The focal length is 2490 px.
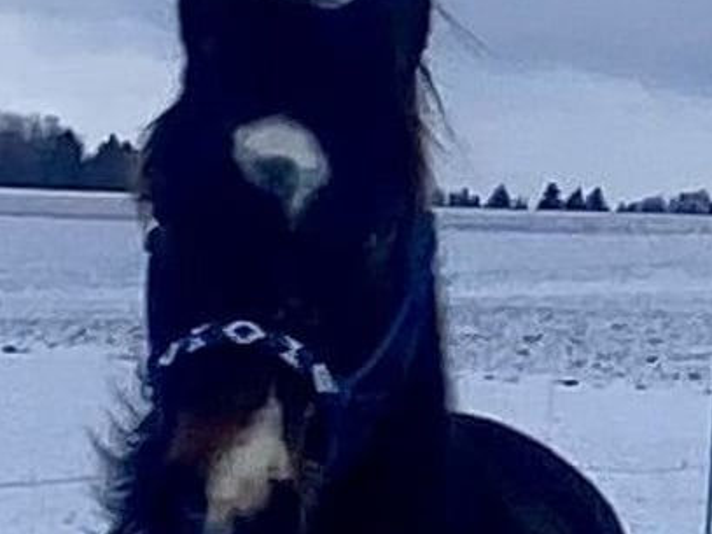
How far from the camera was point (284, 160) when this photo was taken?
2872mm

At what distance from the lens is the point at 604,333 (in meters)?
30.6

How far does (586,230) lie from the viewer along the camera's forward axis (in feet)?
196

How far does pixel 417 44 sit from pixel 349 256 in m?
0.37

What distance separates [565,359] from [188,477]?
2408 cm

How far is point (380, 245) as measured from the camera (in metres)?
2.96

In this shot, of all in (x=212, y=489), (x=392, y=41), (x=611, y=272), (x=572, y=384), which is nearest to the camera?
(x=212, y=489)

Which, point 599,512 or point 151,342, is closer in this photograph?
point 151,342

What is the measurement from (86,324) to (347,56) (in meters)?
25.8

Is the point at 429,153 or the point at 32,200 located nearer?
the point at 429,153

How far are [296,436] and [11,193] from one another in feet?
194

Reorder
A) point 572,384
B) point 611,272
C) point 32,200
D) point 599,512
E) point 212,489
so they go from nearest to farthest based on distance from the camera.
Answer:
1. point 212,489
2. point 599,512
3. point 572,384
4. point 611,272
5. point 32,200

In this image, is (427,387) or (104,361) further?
(104,361)

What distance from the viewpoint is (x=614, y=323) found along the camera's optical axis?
106 ft

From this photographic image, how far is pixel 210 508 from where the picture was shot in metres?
2.61

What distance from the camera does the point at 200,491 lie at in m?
2.62

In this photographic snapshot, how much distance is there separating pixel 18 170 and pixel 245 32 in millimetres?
5167

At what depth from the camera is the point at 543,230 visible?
58.2 m

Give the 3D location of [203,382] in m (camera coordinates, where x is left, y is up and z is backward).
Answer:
(0.17, -0.13, -2.72)

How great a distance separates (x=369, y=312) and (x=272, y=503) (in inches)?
15.3

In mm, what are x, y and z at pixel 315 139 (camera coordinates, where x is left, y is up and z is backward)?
(47, 150, -2920)

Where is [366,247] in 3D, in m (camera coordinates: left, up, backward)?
(-0.01, 0.02, -2.92)

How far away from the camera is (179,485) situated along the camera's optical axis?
2.64 meters
